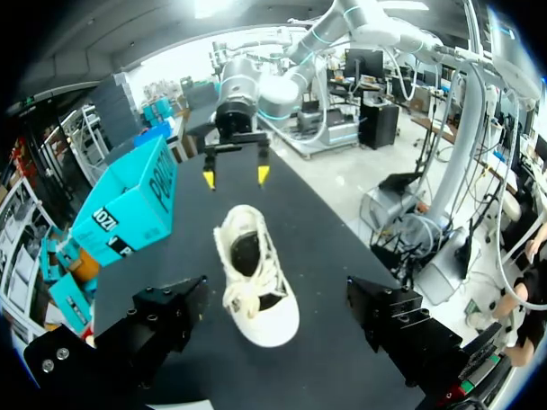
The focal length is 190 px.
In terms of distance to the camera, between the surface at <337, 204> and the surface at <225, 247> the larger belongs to the surface at <337, 204>.
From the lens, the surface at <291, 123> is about 2.69 m away.
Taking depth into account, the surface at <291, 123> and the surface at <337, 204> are 1.77 m apart.
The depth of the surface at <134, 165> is 0.62 m.
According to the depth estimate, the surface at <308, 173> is 1.78 m from the camera.
